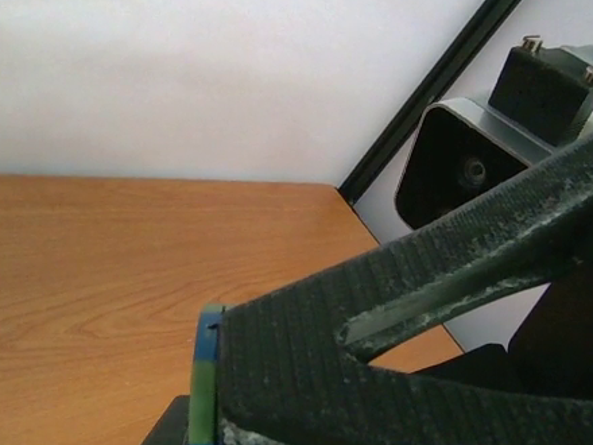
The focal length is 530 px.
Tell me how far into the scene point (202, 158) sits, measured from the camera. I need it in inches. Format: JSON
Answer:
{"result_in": 26.5}
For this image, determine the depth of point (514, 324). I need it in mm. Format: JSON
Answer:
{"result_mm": 758}
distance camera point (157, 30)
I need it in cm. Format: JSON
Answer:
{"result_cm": 50.0}
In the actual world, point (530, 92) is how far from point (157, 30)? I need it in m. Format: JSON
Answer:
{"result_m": 0.439}
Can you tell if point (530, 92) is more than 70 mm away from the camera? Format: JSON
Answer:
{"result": true}
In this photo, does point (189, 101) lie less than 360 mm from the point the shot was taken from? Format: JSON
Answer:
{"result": false}
